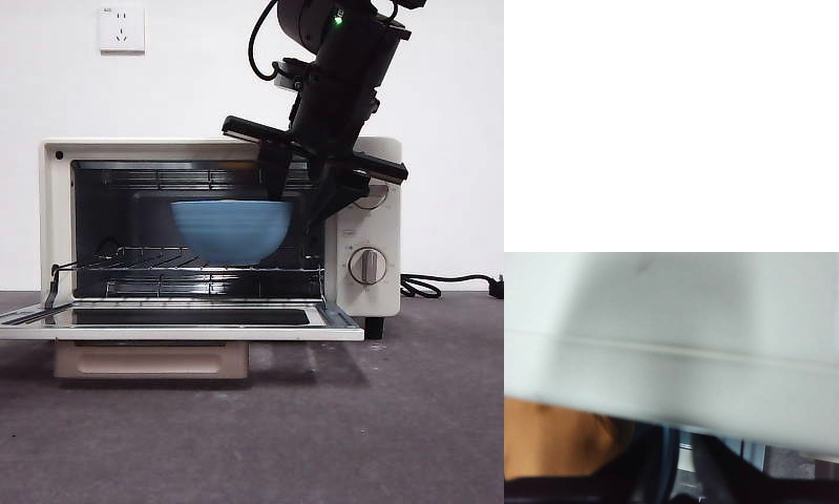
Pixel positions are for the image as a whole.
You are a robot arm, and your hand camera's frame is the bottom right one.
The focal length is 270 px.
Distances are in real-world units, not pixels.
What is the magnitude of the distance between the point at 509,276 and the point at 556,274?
0.025 meters

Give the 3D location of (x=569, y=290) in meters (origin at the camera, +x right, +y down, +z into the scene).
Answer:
(-0.029, -0.025, 0.077)

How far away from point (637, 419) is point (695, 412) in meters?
0.017

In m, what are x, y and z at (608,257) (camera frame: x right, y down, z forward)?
(-0.017, -0.032, 0.071)

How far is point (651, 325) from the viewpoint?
0.222 ft

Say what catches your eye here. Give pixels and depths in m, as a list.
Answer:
- potato (550,441): 0.114 m

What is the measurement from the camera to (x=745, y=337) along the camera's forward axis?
0.063 m

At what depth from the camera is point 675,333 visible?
0.067 metres

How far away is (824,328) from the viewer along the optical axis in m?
0.060

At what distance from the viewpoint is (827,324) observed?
0.198 ft

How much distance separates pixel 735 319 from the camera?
64 mm

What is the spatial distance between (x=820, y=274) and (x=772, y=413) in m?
0.034

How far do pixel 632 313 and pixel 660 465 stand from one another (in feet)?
0.241

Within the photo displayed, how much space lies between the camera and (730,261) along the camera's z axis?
0.064 meters

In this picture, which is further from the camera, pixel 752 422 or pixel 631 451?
pixel 631 451

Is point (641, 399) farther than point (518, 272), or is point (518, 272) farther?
point (518, 272)

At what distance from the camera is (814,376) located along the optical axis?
61mm

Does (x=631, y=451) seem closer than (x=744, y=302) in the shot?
No
